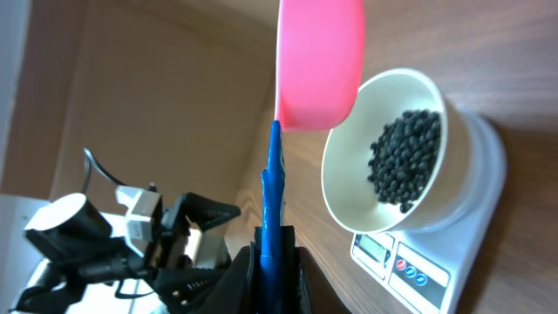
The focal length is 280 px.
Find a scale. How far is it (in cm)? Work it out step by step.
Pixel: (417, 261)
Endpoints: (388, 291), (505, 158)
Size in the image = √((505 - 388)² + (291 - 158)²) = 177 px
Actual size ≈ 18.7 cm
Distance = focal length × actual size / size in the image = 280 × 18.7 / 177 = 29.6 cm
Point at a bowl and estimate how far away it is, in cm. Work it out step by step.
Pixel: (399, 91)
Endpoints: (324, 150), (469, 150)
Size in the image = 469 - 324 = 145 px
Actual size ≈ 16.0 cm
Distance = focal length × actual size / size in the image = 280 × 16.0 / 145 = 30.9 cm
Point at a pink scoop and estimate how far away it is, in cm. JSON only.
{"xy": [323, 24], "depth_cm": 11.8}
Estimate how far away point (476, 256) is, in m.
0.265
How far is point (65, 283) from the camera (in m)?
0.347
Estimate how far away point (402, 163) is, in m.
0.306
